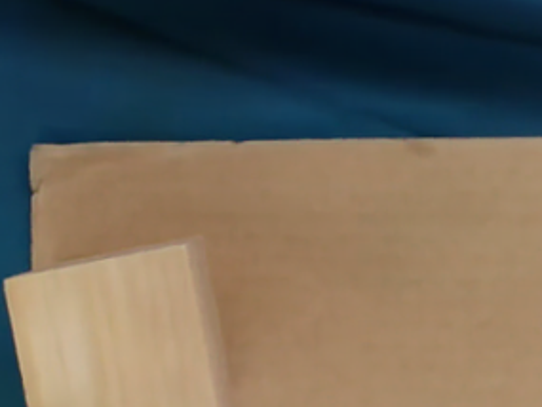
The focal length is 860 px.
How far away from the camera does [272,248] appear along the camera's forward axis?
0.318 metres

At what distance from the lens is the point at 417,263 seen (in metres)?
0.320

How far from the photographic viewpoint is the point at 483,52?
31.4 centimetres

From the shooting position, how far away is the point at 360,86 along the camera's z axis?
1.054 ft

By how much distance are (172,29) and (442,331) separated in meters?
0.148

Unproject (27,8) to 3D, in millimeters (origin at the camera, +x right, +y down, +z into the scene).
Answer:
(-92, -74, 318)

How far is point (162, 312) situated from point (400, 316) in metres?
0.099

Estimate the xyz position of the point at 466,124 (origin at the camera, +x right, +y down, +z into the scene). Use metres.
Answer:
(0.069, -0.028, 0.322)

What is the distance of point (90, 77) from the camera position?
1.047ft

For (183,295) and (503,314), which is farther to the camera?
(503,314)

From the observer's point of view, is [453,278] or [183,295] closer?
[183,295]

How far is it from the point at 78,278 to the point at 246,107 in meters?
0.099

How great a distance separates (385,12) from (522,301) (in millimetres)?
113

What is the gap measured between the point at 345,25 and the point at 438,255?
89mm

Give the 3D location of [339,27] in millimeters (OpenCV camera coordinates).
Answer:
(24, -62, 313)

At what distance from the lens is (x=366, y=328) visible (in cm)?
31.9

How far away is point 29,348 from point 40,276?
0.075ft

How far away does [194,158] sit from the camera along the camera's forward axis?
1.040 feet

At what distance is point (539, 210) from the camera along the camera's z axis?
32.1 cm

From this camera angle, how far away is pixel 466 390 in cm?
32.1

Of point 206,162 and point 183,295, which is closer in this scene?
point 183,295
